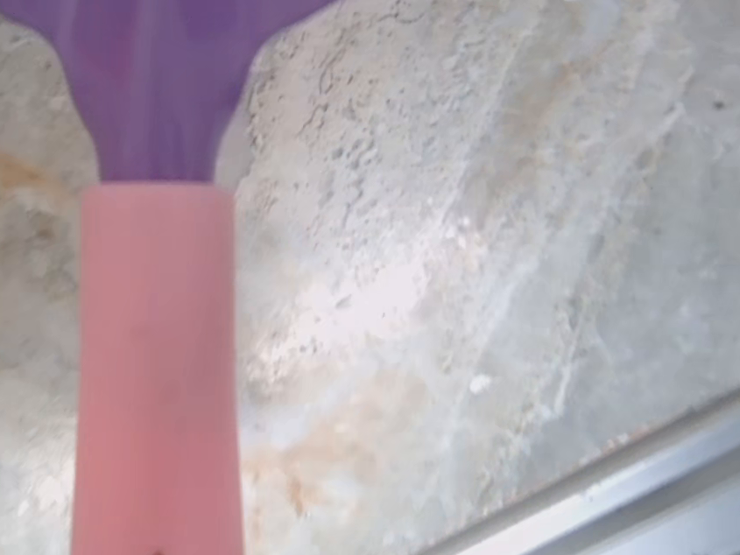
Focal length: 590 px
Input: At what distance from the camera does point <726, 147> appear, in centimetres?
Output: Maybe 16.9 centimetres.
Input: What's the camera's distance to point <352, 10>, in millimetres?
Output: About 135 millimetres from the camera.
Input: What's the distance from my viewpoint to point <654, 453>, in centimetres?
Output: 18.3 centimetres.
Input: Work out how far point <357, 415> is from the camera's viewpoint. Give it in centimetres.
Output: Close to 15.4 centimetres.
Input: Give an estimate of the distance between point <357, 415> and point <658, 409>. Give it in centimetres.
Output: The distance is about 7.7 centimetres.
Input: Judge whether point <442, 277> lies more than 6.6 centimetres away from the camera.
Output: yes
